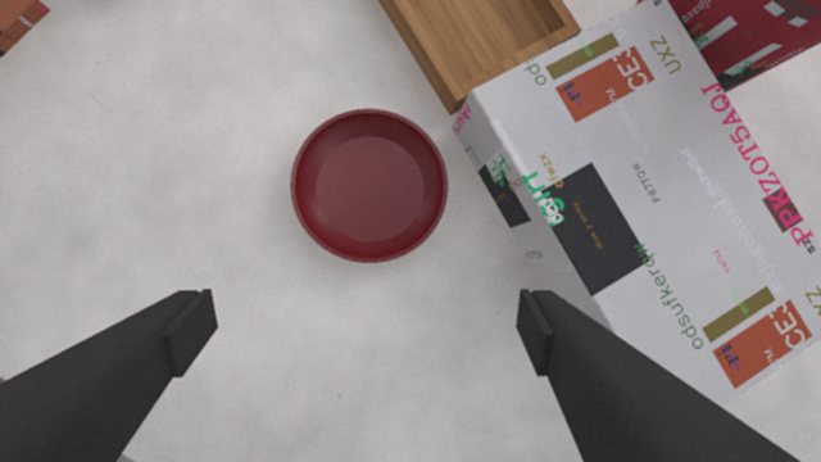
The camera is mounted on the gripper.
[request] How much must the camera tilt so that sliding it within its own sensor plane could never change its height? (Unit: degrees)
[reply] 8°
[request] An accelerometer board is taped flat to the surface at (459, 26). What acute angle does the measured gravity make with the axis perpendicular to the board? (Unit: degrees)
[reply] 0°
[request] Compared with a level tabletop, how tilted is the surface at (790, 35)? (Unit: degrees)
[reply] 90°
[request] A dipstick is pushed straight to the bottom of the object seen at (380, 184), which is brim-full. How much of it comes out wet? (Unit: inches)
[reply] 0.4 inches
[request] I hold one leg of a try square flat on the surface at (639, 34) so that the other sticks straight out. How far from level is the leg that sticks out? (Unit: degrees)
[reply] 90°
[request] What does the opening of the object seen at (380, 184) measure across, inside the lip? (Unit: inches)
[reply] 2.9 inches
